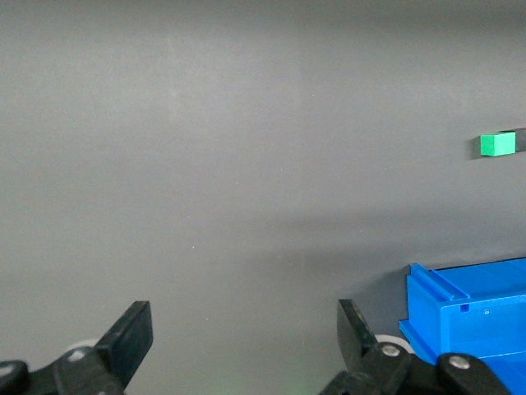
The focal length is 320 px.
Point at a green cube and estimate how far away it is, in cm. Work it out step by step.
Location: (497, 144)
Endpoints: (497, 133), (497, 155)
Apparent size = 155 - 133 = 22 px
Real size ≈ 3.7 cm
Depth = focal length * real size / apparent size = 320 * 3.7 / 22 = 53.8 cm
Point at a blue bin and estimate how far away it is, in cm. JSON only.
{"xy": [466, 309], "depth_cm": 46.0}
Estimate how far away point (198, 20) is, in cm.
50.3
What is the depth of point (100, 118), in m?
0.528
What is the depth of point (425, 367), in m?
0.103
